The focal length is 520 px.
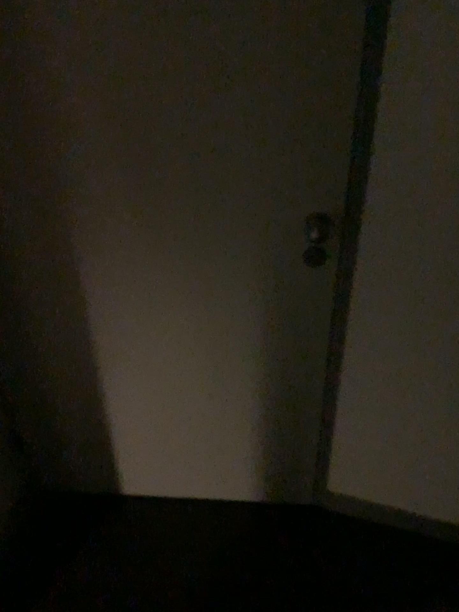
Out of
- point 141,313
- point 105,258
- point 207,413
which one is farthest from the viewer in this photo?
point 207,413

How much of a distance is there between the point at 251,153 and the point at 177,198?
196 millimetres

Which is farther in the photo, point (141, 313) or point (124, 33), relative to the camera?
point (141, 313)

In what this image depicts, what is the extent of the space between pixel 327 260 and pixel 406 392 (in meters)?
0.44

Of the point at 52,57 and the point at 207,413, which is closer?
the point at 52,57

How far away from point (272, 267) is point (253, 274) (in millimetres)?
50

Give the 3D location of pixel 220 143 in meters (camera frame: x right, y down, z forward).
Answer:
(-0.02, -0.33, 1.08)

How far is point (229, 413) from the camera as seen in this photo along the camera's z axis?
4.97ft

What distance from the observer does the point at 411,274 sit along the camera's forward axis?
1.19 meters

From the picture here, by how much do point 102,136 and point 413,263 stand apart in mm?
736

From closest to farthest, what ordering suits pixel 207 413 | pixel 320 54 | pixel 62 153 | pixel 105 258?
pixel 320 54
pixel 62 153
pixel 105 258
pixel 207 413

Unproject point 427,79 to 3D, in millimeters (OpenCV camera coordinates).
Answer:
(373, -412, 969)

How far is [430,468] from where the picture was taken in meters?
1.48

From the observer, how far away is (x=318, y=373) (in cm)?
140

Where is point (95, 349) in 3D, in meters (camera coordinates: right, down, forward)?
(-0.36, 0.14, 1.42)

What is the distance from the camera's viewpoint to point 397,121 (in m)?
1.03

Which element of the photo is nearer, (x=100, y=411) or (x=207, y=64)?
(x=207, y=64)

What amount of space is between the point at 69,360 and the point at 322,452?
801 millimetres

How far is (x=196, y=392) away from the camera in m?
1.48

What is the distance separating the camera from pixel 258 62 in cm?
99

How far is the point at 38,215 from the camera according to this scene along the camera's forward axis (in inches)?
47.8

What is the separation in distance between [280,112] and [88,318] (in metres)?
0.71

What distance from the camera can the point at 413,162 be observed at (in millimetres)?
1055
